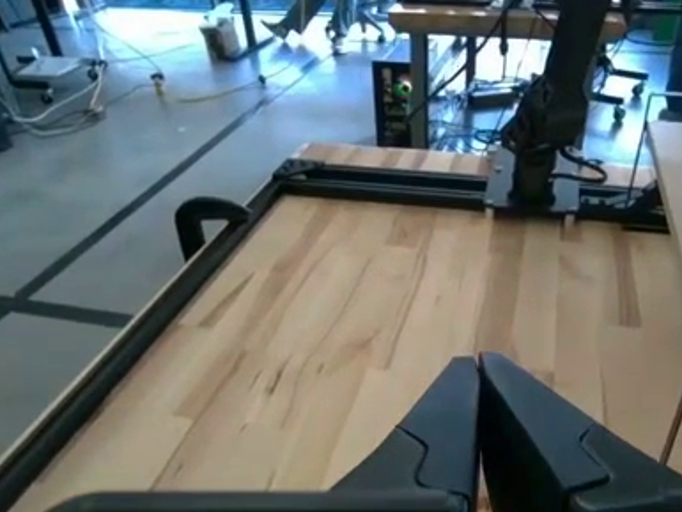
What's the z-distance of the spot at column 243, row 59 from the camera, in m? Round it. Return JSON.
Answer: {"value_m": 4.69}
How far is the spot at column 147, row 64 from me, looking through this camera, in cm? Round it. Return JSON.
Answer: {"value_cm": 466}
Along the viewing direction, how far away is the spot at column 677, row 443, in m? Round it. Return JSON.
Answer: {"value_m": 0.44}
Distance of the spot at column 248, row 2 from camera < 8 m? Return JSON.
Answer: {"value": true}
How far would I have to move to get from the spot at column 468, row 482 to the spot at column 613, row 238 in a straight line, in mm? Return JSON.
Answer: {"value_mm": 724}
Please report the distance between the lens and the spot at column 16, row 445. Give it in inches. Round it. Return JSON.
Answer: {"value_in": 20}
